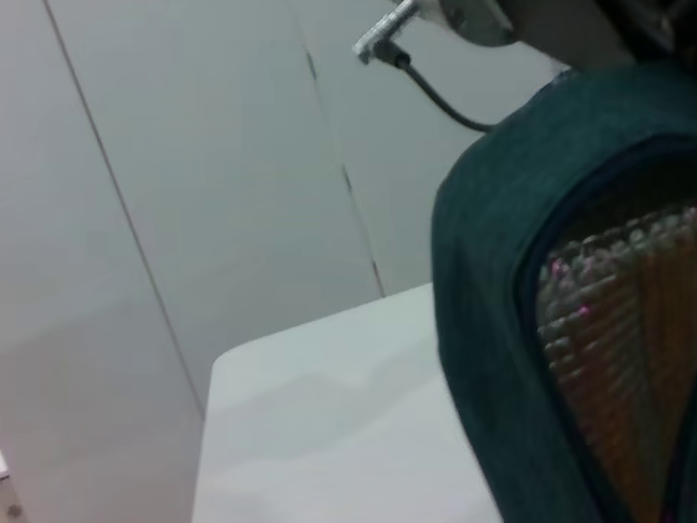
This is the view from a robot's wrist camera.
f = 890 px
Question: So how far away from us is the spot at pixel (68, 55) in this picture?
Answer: About 133.7 centimetres.

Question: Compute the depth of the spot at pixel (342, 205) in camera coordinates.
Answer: About 137.9 centimetres.

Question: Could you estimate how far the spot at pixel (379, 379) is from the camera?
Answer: About 57.7 centimetres.

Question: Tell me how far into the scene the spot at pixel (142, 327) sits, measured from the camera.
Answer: About 145.5 centimetres.

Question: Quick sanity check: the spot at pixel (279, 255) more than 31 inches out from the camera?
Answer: Yep.

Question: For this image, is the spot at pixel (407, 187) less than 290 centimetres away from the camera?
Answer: Yep.

